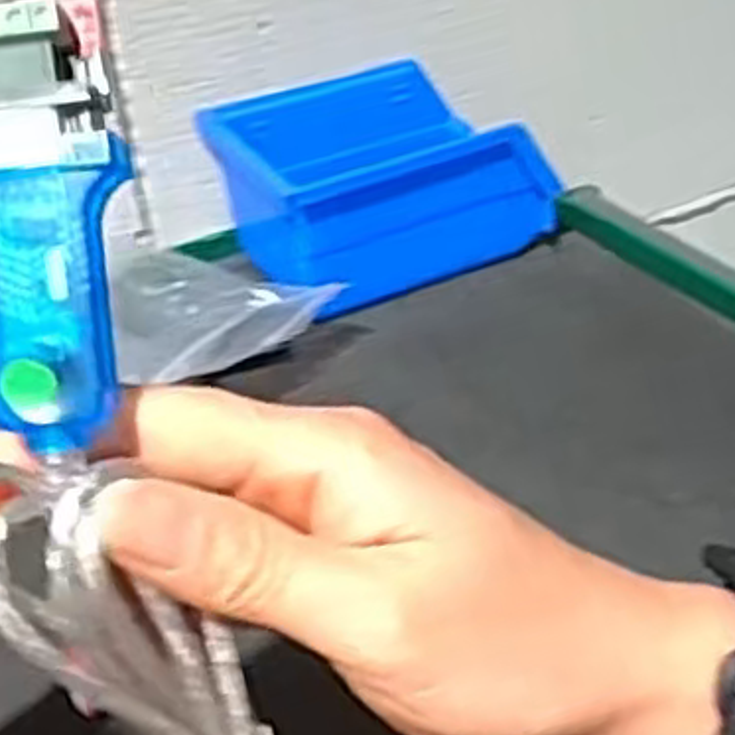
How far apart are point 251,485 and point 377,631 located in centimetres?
4.0

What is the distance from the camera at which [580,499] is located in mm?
448

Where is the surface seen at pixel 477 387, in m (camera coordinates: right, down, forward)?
(0.045, 0.008, 0.500)

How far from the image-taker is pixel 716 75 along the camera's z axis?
38.15 inches

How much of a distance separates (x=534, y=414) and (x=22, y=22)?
11.14 inches

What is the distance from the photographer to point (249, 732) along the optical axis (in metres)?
0.253

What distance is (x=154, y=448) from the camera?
25.2cm

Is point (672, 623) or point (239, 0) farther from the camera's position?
point (239, 0)

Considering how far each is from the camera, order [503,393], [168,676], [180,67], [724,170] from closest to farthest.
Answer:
[168,676], [503,393], [180,67], [724,170]

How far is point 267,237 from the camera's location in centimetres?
61.2

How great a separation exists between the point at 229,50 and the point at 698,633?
41.6cm

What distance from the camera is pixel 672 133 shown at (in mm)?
1007

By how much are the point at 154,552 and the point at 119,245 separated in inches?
15.49

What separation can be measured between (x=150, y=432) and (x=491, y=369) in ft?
0.886

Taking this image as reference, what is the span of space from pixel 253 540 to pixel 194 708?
3.8 centimetres

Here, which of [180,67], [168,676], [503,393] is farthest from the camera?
[180,67]

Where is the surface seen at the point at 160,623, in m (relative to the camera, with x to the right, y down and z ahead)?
(-0.040, 0.050, 0.244)

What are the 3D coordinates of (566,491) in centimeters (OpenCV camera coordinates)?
(7.3, 4.6, 45.2)

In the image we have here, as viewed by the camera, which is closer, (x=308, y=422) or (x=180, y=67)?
(x=308, y=422)

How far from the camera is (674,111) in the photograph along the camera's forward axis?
1001mm

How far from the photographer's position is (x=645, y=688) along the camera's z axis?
0.815ft

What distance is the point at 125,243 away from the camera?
0.605 m

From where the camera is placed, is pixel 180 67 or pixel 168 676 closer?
pixel 168 676
